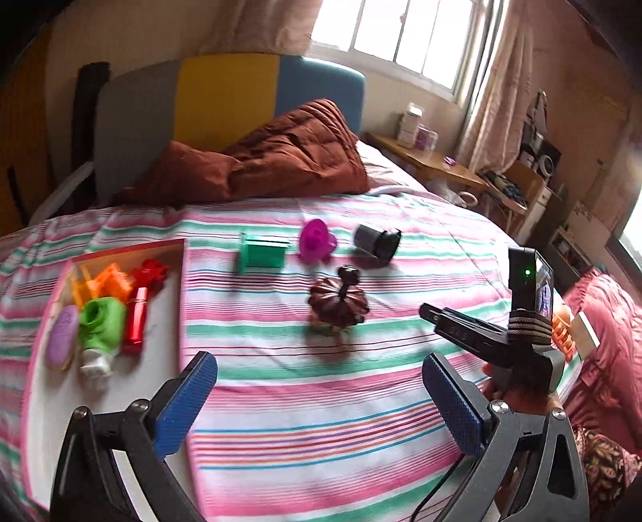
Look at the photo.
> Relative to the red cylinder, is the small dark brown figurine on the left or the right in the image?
right
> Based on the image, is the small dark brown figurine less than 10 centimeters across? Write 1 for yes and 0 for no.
1
